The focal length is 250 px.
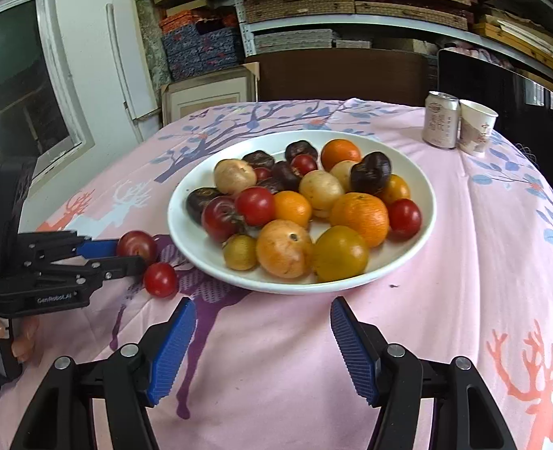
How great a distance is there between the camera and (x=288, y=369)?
0.436ft

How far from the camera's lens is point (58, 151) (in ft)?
2.96

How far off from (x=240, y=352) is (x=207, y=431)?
58 mm

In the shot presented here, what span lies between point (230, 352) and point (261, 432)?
59 millimetres

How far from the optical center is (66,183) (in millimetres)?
920

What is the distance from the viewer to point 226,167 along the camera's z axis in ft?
0.73

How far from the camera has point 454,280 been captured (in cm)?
15.8

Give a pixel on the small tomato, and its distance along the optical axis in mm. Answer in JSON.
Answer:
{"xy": [160, 279], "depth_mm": 178}

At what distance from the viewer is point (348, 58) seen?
3.029 feet

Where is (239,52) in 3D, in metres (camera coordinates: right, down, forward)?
(-0.189, -0.960, 1.137)

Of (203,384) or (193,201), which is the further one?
(193,201)

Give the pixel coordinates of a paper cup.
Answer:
(476, 126)

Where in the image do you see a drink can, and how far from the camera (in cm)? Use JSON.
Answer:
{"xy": [441, 120], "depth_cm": 31.3}

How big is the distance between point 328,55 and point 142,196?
106.5 cm

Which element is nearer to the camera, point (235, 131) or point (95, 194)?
point (95, 194)

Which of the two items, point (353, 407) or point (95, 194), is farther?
point (95, 194)

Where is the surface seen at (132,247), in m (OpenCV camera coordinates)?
(-0.128, 0.019, 0.197)

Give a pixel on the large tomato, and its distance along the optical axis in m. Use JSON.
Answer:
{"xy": [137, 245], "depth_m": 0.199}

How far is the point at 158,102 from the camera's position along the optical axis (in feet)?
4.41

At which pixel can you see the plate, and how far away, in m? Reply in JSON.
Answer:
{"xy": [423, 221], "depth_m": 0.178}

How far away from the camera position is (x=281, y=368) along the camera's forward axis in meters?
0.13

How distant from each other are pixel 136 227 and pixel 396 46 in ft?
4.21
